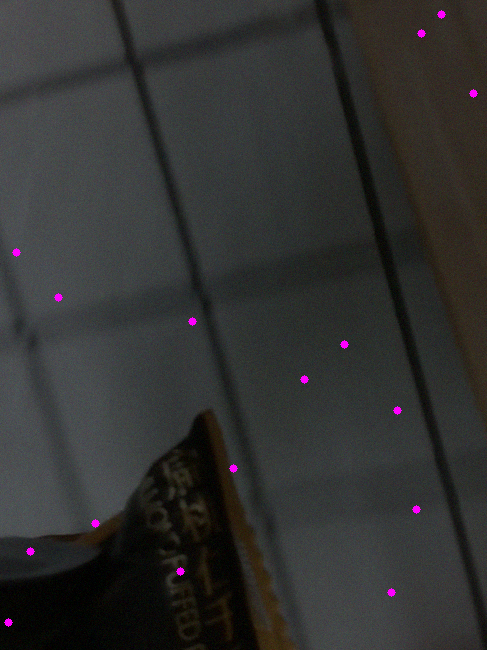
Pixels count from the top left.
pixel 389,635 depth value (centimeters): 18.5
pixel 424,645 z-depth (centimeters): 18.5
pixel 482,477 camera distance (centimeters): 18.0
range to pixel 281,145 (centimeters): 17.7
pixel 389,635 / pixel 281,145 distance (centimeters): 12.0
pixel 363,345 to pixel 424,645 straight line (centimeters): 7.5
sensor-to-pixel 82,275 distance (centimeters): 18.1
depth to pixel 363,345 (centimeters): 17.9
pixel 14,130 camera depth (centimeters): 17.9
